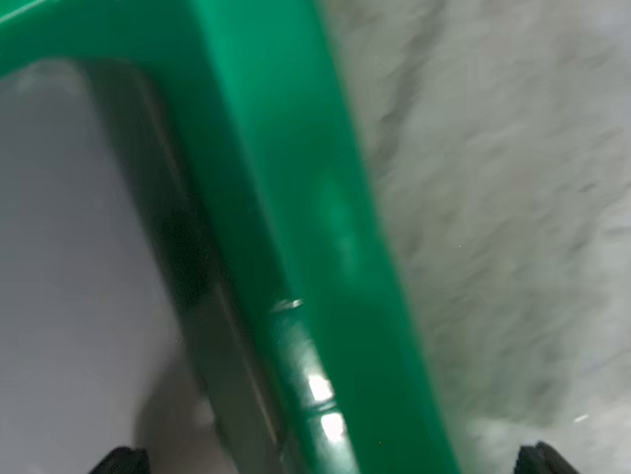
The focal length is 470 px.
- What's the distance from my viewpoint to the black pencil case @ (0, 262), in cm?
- ~8.4 cm
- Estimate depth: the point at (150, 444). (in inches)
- ~3.6 in
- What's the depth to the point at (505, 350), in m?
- ~0.109 m
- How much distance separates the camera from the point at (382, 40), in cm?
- ~9.6 cm
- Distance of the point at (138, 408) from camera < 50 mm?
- no
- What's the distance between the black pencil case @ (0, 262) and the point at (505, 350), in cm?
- ~10.4 cm
